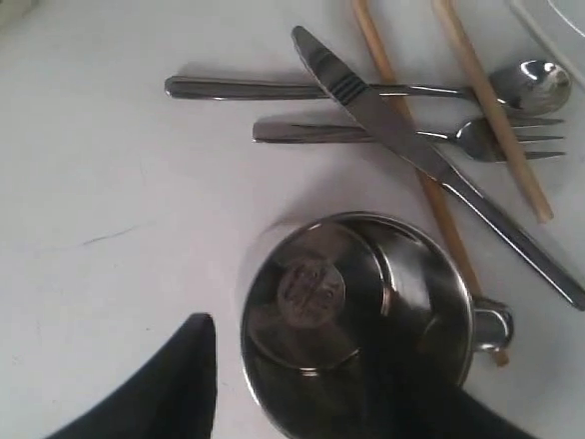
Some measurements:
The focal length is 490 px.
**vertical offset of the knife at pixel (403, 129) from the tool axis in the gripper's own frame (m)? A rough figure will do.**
0.03m up

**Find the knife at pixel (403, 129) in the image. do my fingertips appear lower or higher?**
Lower

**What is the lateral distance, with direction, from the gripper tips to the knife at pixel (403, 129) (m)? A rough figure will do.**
0.06m to the right

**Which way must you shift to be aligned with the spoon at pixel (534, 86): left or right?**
Right

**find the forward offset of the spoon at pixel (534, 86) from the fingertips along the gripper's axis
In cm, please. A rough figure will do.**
About 16cm

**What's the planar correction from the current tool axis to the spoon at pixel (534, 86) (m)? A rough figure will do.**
0.13m to the right / 0.05m up

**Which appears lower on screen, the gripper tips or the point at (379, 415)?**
The point at (379, 415)

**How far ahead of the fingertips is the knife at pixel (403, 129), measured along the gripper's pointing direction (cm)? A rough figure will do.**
About 15cm

